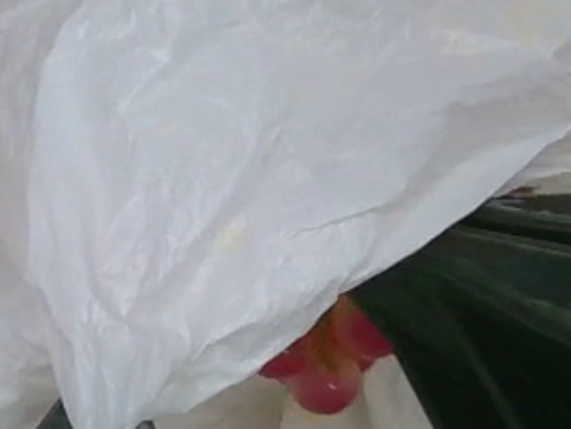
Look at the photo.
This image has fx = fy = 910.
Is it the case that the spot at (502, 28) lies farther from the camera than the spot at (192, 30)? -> Yes.
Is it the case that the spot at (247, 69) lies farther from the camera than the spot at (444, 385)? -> No.
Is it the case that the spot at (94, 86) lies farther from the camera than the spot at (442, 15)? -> No.
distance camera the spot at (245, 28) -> The picture puts the spot at (245, 28) at a depth of 6.0in.
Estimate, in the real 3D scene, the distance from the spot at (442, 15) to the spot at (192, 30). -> distance from the spot at (442, 15) to the spot at (192, 30) is roughly 1.9in
